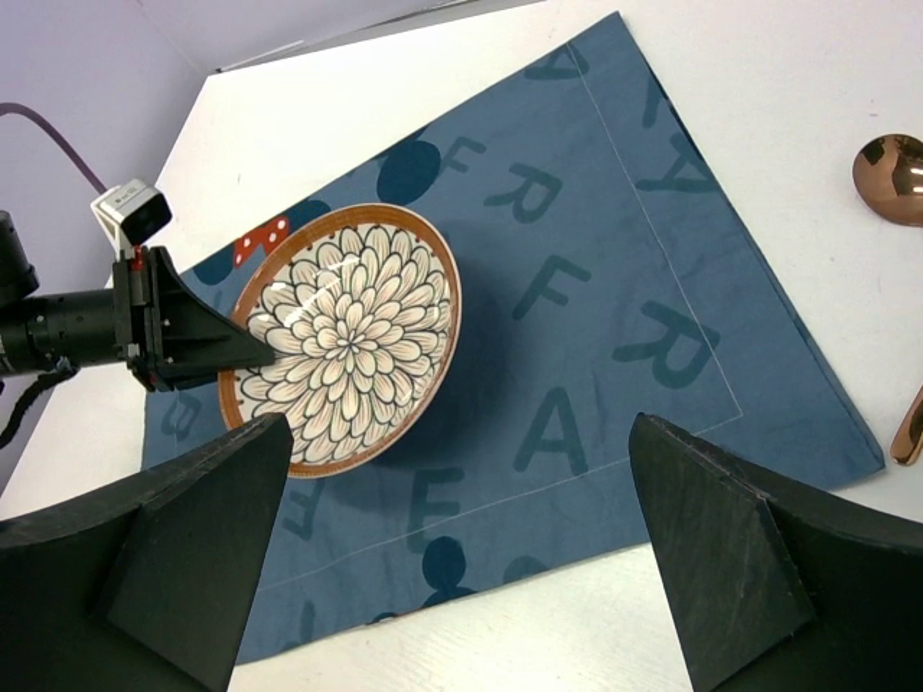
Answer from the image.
Query: If the wrist turned the camera toward the placemat at (623, 296), would it be turning left or right?
Result: right
Query: Is the part of the placemat at (623, 296) lost if only the right half of the frame is kept?
Result: no
